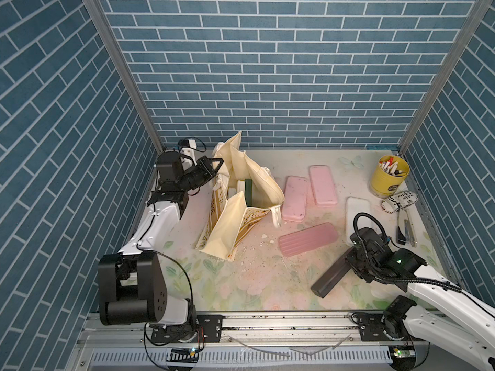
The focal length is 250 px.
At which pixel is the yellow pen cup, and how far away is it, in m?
(390, 171), 1.016 m
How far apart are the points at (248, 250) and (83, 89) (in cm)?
73.4
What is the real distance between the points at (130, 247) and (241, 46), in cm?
73.6
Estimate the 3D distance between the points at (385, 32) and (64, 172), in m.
1.074
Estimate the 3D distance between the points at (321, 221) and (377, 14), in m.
0.737
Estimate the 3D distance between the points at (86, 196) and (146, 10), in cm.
61.0
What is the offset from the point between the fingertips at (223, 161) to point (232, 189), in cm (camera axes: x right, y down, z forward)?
0.8, 10.3, 13.2
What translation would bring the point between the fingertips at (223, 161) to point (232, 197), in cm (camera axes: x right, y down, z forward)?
5.1, 10.7, -12.9
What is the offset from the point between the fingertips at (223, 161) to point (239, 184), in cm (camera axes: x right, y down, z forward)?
3.4, 8.5, 15.0
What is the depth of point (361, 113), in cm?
111.6
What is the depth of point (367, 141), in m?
1.248
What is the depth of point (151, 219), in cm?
54.2
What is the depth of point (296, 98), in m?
1.053
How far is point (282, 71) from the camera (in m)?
0.967
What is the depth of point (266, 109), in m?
1.098
